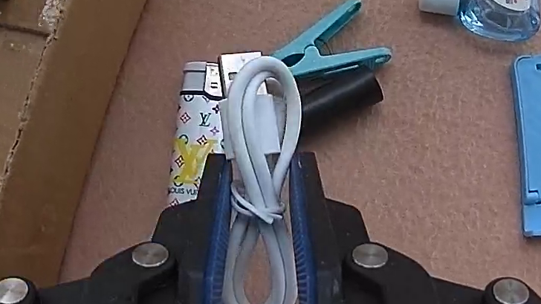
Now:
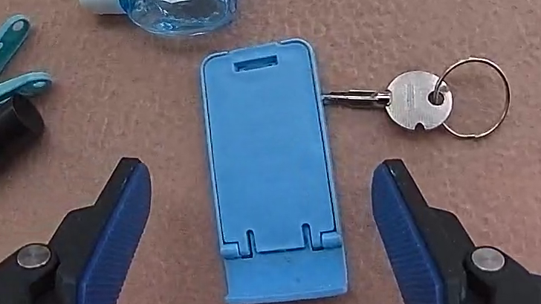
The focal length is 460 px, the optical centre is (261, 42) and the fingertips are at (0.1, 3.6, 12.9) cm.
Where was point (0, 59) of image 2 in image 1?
[328, 34]
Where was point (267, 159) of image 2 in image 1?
out of view
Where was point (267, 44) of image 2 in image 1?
out of view
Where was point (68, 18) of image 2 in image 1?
[394, 11]
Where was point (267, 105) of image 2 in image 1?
out of view
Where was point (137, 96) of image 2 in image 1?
[462, 80]
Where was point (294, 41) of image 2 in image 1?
out of view
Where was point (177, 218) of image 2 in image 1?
[492, 176]
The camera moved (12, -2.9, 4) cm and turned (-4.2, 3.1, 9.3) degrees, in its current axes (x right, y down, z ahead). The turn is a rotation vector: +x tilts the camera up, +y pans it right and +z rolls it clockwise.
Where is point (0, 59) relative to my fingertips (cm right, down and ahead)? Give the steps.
Same point in image 1: (328, 34)
Lens distortion: too large to triangulate
Estimated depth ~ 15.8 cm
Right of the camera ~ -10.2 cm
Down from the camera ~ 0.7 cm
From the fingertips = (right, down, depth) - fingertips = (-10.2, 0.7, 15.8) - (0.1, 3.6, 12.9) = (-10.3, -2.9, 2.9) cm
Between the fingers? no
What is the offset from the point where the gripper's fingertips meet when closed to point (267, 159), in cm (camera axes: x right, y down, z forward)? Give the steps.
Same point in image 1: out of view, so can't triangulate
Estimated depth ~ 13.3 cm
Right of the camera = (x - centre x) * depth / focal length = (267 - 261) * 13.3 / 460 = 0.2 cm
Down from the camera = (y - centre y) * depth / focal length = (159 - 42) * 13.3 / 460 = 3.4 cm
From the fingertips = (right, down, depth) - fingertips = (0.2, 3.4, 13.3) - (0.1, 3.6, 12.9) = (0.1, -0.2, 0.4) cm
Between the fingers? yes
